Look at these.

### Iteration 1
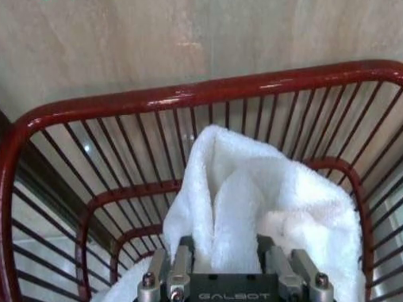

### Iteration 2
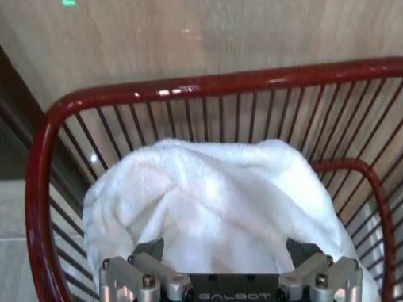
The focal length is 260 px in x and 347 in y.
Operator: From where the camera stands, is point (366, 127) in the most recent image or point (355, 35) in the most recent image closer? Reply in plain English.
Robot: That would be point (355, 35) in the most recent image.
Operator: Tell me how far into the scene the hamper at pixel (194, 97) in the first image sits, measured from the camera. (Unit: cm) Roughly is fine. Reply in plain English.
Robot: Close to 25 cm.
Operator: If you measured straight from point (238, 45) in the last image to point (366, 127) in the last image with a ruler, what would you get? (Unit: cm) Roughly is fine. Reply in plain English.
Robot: Somewhere around 19 cm.
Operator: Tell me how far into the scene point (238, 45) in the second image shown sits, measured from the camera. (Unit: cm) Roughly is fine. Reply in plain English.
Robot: Maybe 27 cm.
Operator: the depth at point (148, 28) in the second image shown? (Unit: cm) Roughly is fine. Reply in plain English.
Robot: That's 26 cm.
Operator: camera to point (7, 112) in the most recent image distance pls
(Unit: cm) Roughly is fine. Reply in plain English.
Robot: Close to 31 cm.
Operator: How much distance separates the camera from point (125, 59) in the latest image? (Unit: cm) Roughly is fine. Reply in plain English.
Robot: Its depth is about 28 cm.
